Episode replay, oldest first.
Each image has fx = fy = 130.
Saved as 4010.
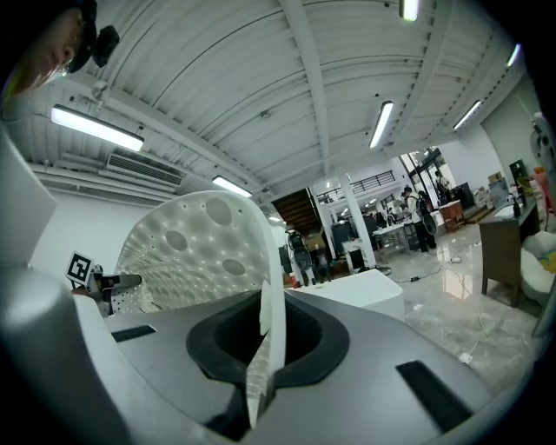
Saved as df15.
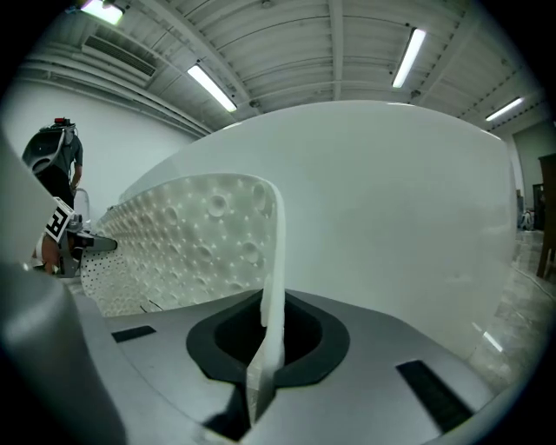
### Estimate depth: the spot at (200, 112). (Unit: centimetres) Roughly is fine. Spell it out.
two hundred ten centimetres

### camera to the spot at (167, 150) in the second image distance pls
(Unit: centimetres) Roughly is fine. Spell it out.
one hundred ninety-three centimetres

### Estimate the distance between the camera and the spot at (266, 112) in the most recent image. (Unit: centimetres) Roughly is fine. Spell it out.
two hundred forty-eight centimetres

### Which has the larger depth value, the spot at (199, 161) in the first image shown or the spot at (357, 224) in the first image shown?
the spot at (357, 224) in the first image shown

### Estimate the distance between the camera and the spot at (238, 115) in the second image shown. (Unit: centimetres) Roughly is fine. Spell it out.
two hundred forty-six centimetres

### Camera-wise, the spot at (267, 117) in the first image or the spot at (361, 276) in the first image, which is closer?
the spot at (361, 276) in the first image

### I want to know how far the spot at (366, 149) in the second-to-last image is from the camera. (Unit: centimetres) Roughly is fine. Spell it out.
two hundred seventy-two centimetres

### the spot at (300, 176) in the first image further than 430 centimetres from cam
no

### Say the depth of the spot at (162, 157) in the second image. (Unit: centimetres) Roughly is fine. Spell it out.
one hundred eighty-five centimetres

